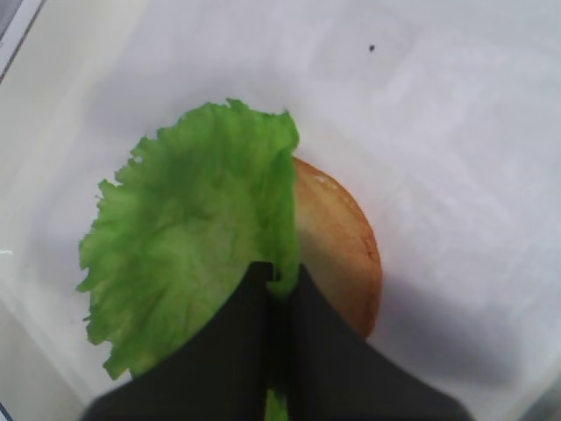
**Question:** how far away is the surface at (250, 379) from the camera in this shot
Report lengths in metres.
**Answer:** 0.065 metres

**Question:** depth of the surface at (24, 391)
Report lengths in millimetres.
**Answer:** 187 millimetres

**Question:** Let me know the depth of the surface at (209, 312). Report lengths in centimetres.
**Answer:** 15.0 centimetres

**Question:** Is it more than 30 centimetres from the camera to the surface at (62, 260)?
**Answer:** No

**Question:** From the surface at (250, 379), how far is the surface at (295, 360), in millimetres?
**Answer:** 18 millimetres

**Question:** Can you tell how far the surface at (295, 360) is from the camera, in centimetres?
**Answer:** 8.1 centimetres

